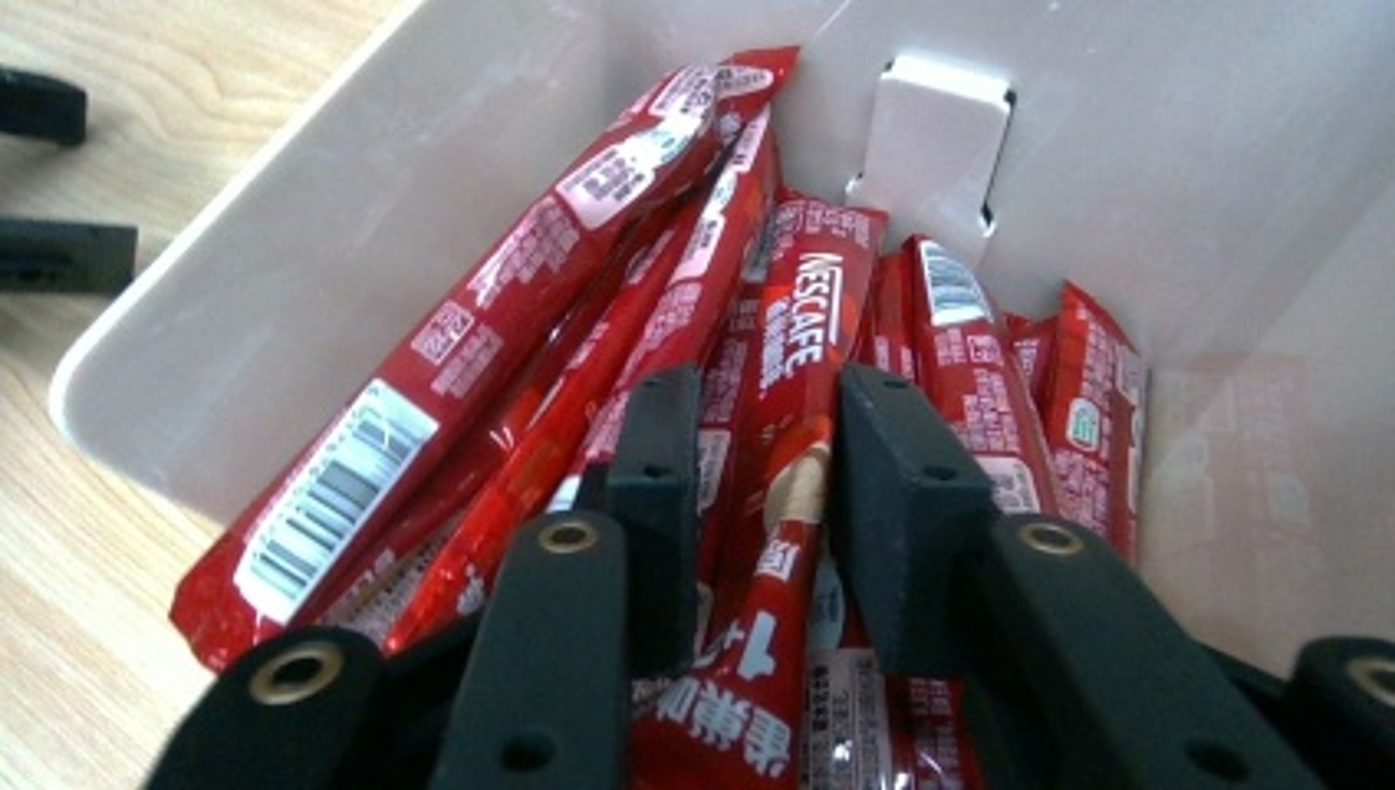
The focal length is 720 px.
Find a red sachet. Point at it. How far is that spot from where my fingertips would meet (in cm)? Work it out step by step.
Where the fingertips would meet: pixel (752, 436), depth ~ 11.2 cm
Red sachet: pixel (307, 525), depth ~ 9.7 cm
Forward = object depth - fingertip depth = 9.7 - 11.2 = -1.5 cm
Right of the fingertips ~ -6.2 cm
Down from the fingertips ~ 1.1 cm
Distance = sqrt(forward**2 + right**2 + down**2) = sqrt((-1.5)**2 + (-6.2)**2 + 1.1**2) = 6.5 cm
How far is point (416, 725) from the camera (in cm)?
6.3
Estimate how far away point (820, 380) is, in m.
0.101
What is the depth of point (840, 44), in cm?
13.9
